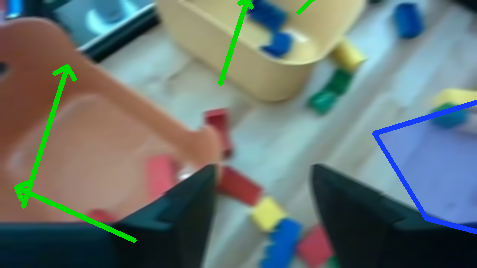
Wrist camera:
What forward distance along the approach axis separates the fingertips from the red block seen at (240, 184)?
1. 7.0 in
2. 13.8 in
1.
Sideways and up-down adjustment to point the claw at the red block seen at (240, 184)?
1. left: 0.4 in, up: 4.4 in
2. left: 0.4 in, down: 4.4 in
2.
